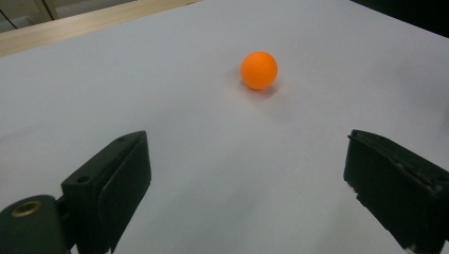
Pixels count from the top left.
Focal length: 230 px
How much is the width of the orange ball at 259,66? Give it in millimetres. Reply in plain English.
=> From the image, the width of the orange ball at 259,66 is estimated at 37 millimetres.
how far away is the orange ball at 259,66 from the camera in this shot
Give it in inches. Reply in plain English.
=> The orange ball at 259,66 appears at a camera distance of 9.2 inches.
